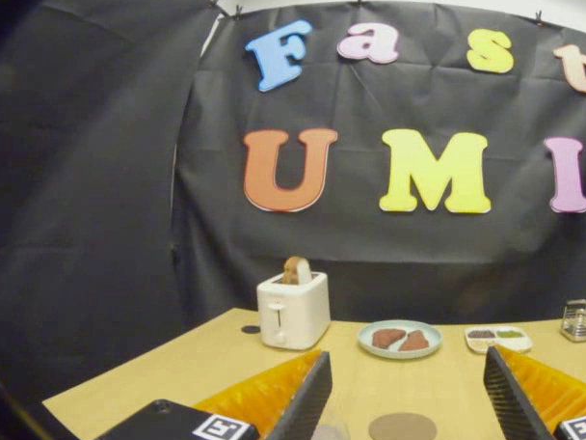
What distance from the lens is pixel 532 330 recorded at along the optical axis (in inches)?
22.84

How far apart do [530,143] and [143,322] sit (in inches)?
56.12

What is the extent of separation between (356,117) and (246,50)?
61.3 cm

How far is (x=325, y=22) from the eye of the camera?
1.023 m

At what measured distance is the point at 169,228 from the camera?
1.042 meters

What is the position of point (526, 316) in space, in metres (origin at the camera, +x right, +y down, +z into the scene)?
(0.685, 0.344, 0.722)

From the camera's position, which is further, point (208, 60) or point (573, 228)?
point (208, 60)

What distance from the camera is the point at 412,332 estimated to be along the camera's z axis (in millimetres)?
649

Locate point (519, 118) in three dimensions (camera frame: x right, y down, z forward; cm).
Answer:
(70.1, -40.6, 78.9)

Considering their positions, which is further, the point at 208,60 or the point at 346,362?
the point at 208,60

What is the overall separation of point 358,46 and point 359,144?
17.85 inches

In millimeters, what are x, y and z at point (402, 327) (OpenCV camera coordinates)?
(252, 303, 695)

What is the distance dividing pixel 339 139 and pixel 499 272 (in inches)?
26.67

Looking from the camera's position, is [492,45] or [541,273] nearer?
[541,273]

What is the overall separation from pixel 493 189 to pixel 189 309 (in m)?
1.115

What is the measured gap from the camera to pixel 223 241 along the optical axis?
1.019 m

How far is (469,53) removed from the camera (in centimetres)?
85.1

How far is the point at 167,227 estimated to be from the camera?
1034 mm

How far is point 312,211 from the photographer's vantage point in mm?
944

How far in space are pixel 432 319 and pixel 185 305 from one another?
0.837m

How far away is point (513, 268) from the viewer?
74.7 centimetres
